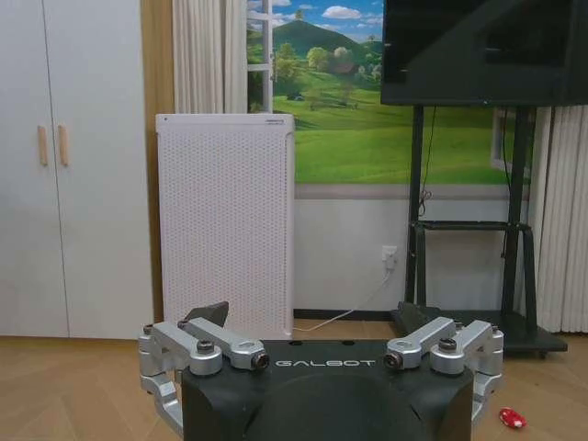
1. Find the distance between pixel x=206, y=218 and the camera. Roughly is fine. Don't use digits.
One hundred forty-seven centimetres.
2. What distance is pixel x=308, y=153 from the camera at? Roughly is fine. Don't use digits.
One hundred ninety-two centimetres.
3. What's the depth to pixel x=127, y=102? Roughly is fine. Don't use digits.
One hundred forty-one centimetres.
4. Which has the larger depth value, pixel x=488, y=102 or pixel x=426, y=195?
Pixel x=426, y=195.
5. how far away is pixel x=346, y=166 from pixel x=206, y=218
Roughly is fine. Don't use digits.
Eighty-four centimetres.
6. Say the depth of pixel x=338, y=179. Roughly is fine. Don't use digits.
One hundred ninety-four centimetres.
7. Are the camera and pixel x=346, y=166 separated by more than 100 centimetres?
Yes.
